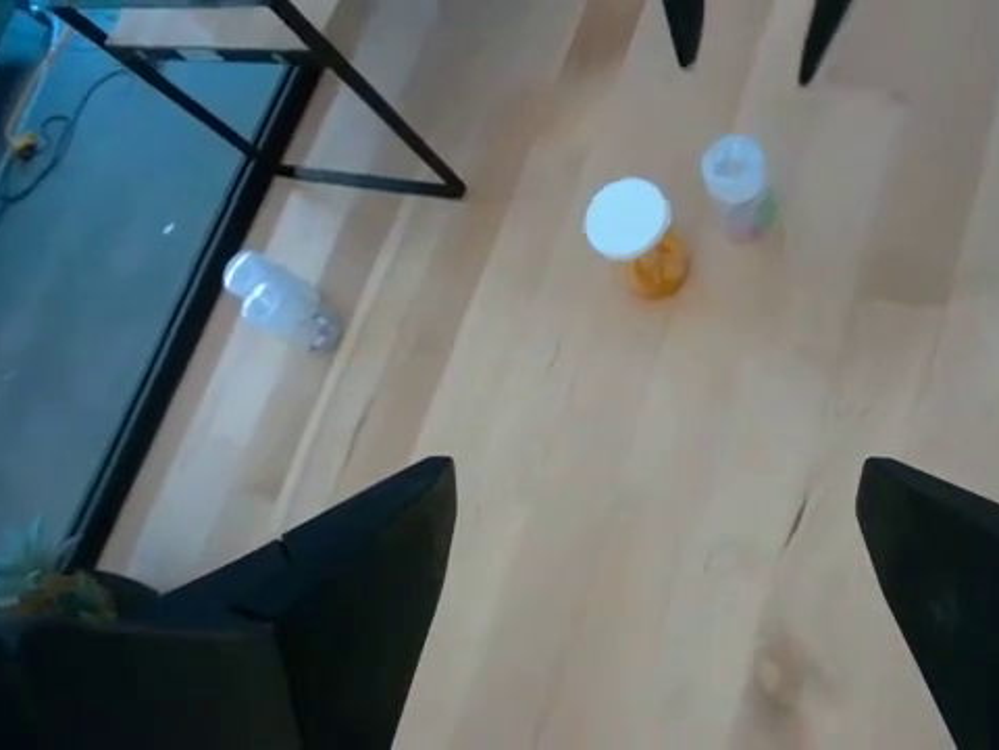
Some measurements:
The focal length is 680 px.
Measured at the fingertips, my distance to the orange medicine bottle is 0.263 m.
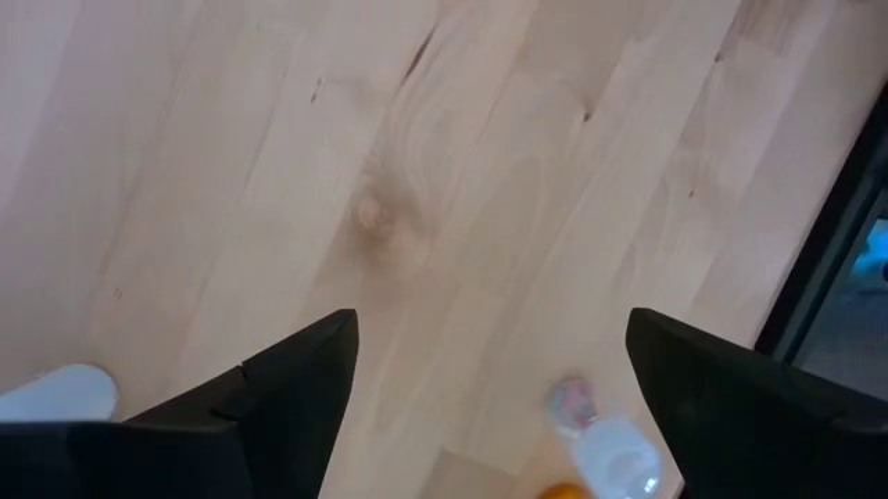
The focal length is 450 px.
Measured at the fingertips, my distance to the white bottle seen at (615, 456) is 0.115 m.
